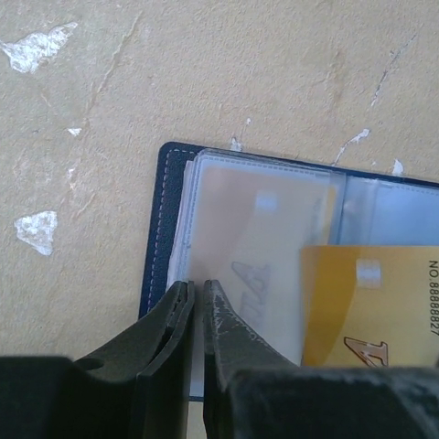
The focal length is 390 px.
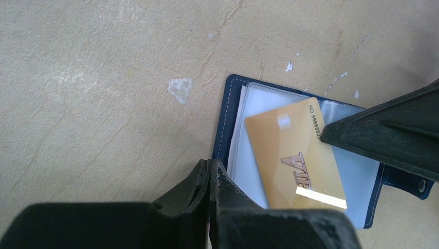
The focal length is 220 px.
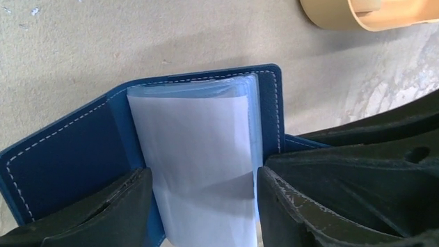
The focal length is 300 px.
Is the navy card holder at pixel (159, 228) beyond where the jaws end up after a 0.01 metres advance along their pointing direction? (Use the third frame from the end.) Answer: Yep
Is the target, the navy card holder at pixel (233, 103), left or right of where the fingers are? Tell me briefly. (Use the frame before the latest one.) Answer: The navy card holder at pixel (233, 103)? right.
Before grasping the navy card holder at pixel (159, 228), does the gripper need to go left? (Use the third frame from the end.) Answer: Yep
